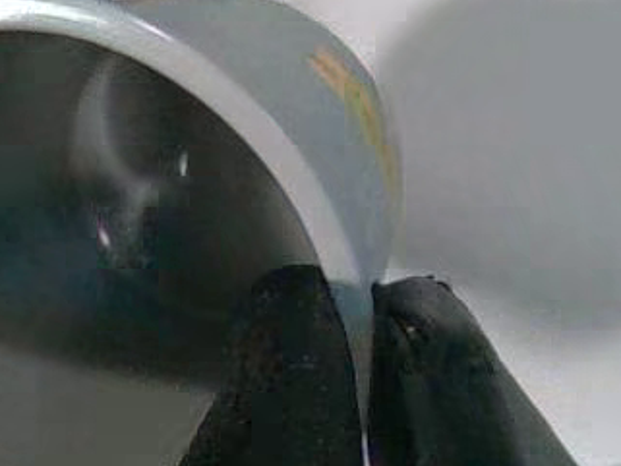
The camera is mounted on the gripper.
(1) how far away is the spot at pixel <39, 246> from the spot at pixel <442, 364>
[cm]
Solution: About 10.2cm apart.
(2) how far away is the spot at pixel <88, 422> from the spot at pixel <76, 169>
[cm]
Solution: About 5.1cm apart.
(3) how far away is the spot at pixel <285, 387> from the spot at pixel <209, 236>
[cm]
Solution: About 9.9cm apart.
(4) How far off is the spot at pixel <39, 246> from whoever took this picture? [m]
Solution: Maybe 0.152m.
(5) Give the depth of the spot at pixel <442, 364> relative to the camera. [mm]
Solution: Roughly 74mm from the viewpoint.
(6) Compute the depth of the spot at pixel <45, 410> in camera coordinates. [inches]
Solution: It's roughly 5.2in from the lens.
